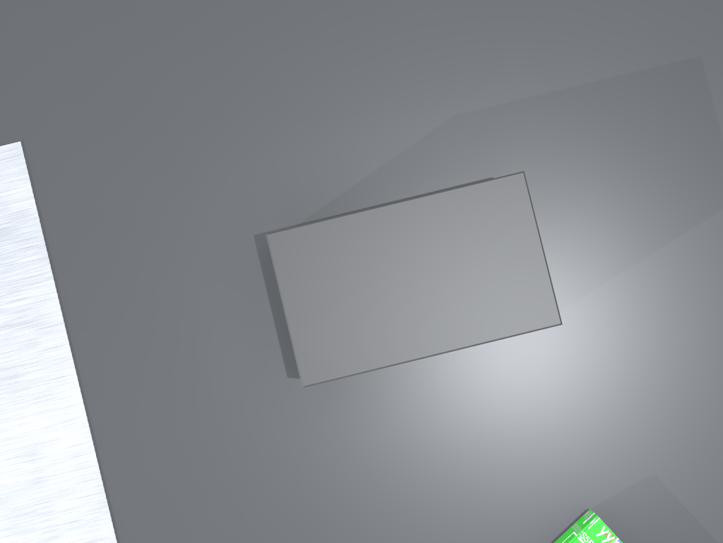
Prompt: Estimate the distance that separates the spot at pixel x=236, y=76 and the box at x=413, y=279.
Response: 0.140 metres

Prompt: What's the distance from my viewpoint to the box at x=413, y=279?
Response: 0.393 metres

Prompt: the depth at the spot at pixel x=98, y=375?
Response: 0.436 metres

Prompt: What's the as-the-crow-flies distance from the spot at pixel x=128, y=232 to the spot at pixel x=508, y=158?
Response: 0.192 metres

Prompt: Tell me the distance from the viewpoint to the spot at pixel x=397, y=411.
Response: 0.436 metres

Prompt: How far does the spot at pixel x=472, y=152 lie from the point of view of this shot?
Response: 0.440 metres

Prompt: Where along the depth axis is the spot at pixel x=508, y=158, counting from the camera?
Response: 0.440 metres

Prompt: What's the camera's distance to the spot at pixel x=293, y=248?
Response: 0.394 metres

